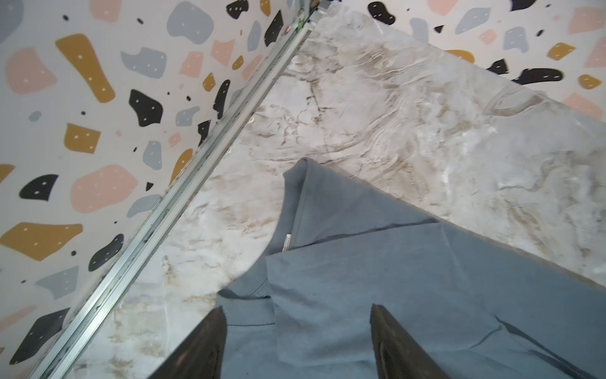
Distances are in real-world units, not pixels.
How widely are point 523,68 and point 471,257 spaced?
28.6 centimetres

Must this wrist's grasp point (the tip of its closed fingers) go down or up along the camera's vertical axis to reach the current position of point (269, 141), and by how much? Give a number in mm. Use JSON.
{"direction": "up", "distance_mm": 120}

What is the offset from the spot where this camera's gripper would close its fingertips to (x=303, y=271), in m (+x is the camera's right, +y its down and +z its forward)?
(0.006, 0.026, 0.144)

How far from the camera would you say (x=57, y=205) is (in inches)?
7.86

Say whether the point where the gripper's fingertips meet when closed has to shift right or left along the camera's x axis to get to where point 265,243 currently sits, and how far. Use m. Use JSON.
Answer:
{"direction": "left", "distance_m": 0.038}

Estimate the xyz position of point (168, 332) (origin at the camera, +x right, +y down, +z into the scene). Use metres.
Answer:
(-0.136, 0.130, 0.221)

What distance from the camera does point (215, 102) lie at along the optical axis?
0.32 metres

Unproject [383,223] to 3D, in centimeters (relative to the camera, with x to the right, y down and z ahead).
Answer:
(10.0, 2.8, 25.3)

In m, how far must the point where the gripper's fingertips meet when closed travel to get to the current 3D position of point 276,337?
0.15

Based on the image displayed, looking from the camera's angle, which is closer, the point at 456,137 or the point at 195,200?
the point at 195,200

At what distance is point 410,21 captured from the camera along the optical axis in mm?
337

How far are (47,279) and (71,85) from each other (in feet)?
0.61

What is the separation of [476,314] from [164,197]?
1.346 ft

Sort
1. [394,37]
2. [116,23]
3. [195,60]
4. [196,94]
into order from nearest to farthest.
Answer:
[116,23] → [195,60] → [196,94] → [394,37]

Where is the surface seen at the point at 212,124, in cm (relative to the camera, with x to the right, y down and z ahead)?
(-13.6, -10.8, 33.4)

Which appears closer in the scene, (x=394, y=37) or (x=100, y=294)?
(x=100, y=294)

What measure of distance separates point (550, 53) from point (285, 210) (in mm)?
409

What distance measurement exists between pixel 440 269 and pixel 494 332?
7.5cm

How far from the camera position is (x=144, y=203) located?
28.8 centimetres

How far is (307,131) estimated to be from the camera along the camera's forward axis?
0.29 metres

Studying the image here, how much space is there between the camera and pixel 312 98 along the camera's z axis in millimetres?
300

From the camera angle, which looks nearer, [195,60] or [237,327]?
[237,327]

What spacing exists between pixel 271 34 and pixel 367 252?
361 millimetres

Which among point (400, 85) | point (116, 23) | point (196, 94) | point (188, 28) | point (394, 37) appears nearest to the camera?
point (116, 23)

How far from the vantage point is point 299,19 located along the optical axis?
0.36m

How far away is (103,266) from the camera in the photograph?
0.899 ft

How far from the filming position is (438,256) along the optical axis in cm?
24.3
